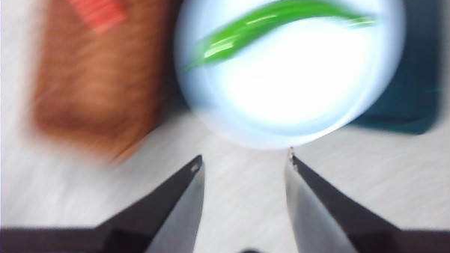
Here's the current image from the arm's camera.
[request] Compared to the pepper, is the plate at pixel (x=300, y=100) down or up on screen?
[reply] Down
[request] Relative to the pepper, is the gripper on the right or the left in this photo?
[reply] Left
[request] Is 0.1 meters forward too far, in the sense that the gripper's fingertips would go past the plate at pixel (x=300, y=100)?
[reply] Nope
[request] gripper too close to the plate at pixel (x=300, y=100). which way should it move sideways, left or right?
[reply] Left
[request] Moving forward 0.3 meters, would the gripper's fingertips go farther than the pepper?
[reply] Yep
